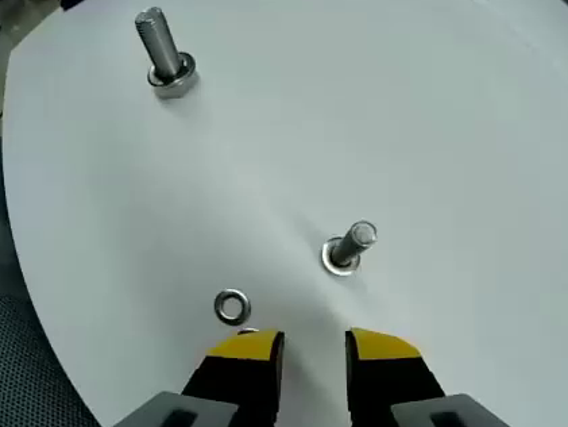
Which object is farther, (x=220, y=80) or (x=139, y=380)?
(x=220, y=80)

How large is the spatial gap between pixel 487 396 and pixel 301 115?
8.56 inches

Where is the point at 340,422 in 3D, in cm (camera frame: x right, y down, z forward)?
(2.8, 11.0, 11.9)

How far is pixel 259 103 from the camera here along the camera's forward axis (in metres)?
0.18

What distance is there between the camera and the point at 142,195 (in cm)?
16.2

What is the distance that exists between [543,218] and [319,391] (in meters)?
0.20

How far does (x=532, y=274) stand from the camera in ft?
0.45

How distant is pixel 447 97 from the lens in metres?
0.18

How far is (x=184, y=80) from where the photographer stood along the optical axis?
6.83 inches

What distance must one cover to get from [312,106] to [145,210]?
0.12m

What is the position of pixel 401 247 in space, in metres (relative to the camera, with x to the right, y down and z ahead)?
(0.064, 0.019, 0.147)

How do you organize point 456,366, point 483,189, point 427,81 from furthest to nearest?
point 427,81 → point 483,189 → point 456,366

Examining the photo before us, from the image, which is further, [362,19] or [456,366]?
[362,19]

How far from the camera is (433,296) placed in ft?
0.45

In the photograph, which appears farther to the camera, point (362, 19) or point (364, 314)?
point (362, 19)

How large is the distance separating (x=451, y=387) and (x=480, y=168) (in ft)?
0.47

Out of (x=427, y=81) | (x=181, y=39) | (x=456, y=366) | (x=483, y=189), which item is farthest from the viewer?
(x=181, y=39)

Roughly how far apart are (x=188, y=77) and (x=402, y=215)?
0.544 feet

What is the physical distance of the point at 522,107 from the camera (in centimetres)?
18.0

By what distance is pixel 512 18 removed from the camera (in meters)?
0.24

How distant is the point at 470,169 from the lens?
0.528ft

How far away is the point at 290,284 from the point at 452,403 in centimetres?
10.0

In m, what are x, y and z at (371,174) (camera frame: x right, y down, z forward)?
(0.051, -0.022, 0.161)
